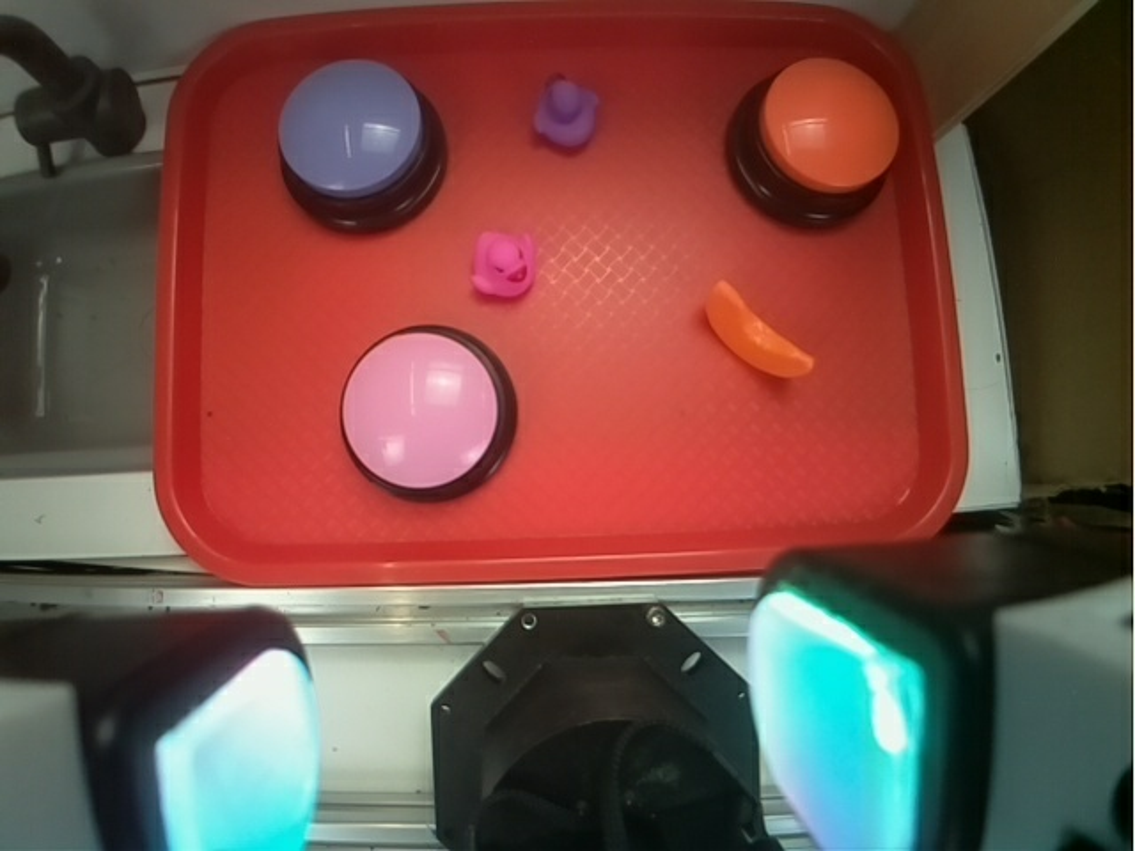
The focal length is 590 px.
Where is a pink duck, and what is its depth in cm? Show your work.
Pixel: (504, 265)
Opposite edges: (501, 298), (508, 235)
Span in pixels = √((508 − 501)² + (298 − 235)²) = 63 px
True span ≈ 3.2 cm
Depth = focal length × true span / span in pixels = 590 × 3.2 / 63 = 30.0 cm
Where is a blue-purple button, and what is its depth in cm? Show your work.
Pixel: (355, 133)
Opposite edges: (279, 146), (422, 113)
Span in pixels = √((422 − 279)² + (146 − 113)²) = 147 px
True span ≈ 7.3 cm
Depth = focal length × true span / span in pixels = 590 × 7.3 / 147 = 29.3 cm
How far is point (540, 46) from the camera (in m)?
0.318
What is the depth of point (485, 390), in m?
0.275
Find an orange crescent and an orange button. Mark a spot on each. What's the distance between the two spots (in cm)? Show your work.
Orange crescent: pixel (759, 334), depth ≈ 28.8 cm
Orange button: pixel (827, 128), depth ≈ 28.1 cm
Offset in the image plane ≈ 10.9 cm
Depth offset = 28.8 − 28.1 = 0.7 cm
Total distance = √(offset in the image plane² + depth offset²) = √(10.9² + 0.7²) = 10.9 cm
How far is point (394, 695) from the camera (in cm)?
29.2
